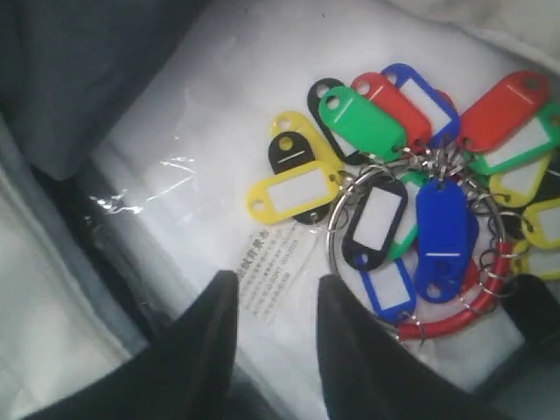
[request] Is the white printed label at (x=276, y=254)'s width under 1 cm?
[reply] Nope.
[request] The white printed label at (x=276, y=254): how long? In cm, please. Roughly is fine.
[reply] 5 cm.
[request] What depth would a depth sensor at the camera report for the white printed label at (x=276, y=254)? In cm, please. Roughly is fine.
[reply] 22 cm.
